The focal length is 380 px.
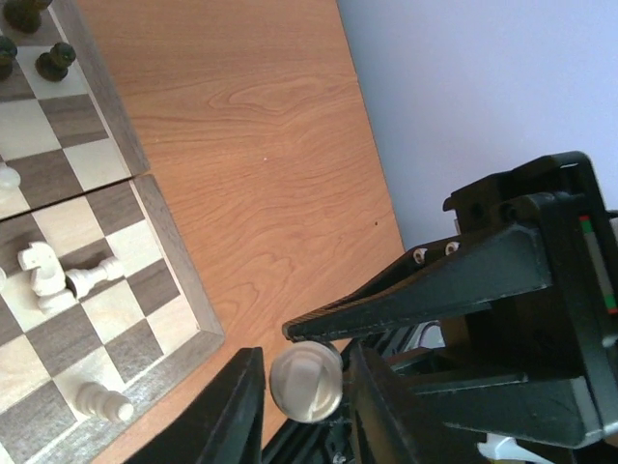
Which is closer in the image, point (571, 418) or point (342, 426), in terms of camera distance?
point (571, 418)

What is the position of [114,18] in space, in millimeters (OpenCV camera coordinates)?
(-146, -164, 286)

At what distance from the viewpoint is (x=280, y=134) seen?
0.427 metres

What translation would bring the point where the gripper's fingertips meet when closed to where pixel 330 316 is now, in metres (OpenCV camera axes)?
(0.007, -0.010, 0.018)

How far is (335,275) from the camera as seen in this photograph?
0.482 m

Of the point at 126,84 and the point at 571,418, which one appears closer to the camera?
the point at 571,418

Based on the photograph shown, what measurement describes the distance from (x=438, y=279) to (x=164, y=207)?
219mm

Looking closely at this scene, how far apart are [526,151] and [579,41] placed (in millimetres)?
153

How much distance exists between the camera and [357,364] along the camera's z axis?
81 millimetres

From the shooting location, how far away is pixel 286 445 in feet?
1.235

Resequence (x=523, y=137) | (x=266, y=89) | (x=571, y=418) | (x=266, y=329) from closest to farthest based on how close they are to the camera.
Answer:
(x=571, y=418) → (x=266, y=329) → (x=266, y=89) → (x=523, y=137)

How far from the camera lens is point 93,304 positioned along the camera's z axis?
0.228 m

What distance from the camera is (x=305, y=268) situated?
17.19 inches

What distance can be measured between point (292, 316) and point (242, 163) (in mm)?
169

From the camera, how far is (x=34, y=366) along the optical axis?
0.201 metres

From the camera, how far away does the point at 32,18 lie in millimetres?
211

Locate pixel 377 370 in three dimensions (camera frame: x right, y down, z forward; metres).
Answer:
(0.014, 0.028, 0.076)

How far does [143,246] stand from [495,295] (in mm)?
223

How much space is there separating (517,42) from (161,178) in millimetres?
528

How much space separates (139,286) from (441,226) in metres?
0.565

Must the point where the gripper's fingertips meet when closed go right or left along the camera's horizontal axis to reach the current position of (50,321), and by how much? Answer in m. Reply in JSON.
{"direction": "left", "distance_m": 0.143}

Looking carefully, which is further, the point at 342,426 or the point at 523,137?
the point at 523,137

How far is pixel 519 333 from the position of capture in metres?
0.129

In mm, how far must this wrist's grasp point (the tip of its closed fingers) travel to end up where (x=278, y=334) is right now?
303

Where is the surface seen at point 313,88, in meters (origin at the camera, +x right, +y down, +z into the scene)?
(0.010, -0.190, 0.493)

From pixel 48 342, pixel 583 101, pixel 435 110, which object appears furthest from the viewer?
pixel 435 110

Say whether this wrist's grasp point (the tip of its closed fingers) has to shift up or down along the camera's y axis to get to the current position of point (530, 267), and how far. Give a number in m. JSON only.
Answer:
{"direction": "up", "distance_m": 0.025}
